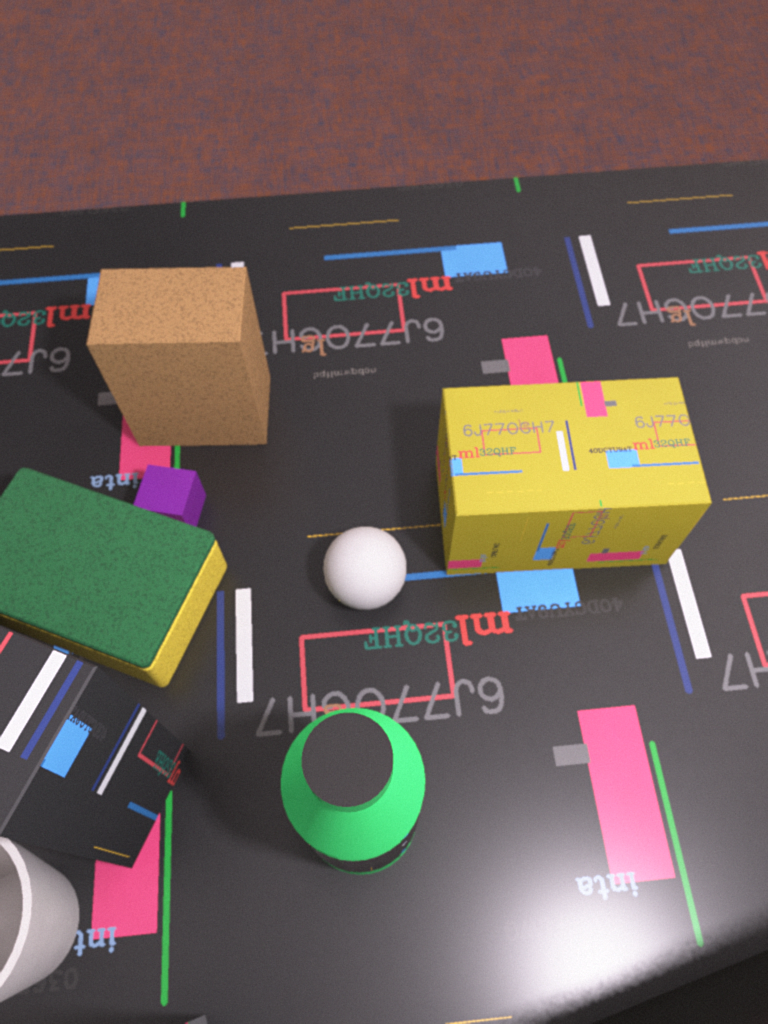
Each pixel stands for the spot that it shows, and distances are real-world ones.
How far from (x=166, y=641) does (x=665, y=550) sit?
0.849 feet

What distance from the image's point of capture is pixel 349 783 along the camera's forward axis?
0.858 ft

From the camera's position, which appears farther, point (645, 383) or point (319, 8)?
point (319, 8)

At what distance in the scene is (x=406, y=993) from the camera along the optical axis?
354 millimetres

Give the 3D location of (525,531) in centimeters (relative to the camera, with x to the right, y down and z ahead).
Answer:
(6.9, 1.0, 39.9)

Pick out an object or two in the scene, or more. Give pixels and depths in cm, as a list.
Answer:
- block (172, 493): 43.7 cm
- ball (365, 568): 40.1 cm

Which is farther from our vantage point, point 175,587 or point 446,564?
point 446,564

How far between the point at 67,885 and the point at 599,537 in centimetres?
29.6

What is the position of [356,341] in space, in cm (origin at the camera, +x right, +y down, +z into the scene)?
(-1.7, -10.8, 51.7)

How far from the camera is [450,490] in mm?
399

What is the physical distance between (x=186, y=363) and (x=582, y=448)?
20.2 cm

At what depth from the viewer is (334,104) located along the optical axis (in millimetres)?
1583

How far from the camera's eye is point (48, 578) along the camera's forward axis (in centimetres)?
40.2

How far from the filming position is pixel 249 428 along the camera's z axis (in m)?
0.467

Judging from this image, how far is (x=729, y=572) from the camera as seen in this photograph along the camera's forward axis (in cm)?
44.3

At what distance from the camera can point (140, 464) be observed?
0.477 meters

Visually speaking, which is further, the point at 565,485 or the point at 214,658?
the point at 214,658

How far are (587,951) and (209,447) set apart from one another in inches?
12.82
